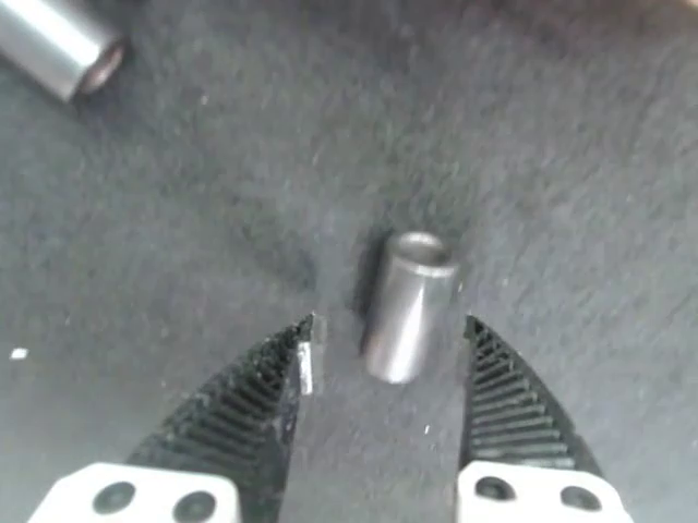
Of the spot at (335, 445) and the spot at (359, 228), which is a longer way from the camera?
the spot at (335, 445)
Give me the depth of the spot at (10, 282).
approximately 5.1in
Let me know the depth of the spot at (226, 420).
approximately 3.7in
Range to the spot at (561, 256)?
approximately 4.7in
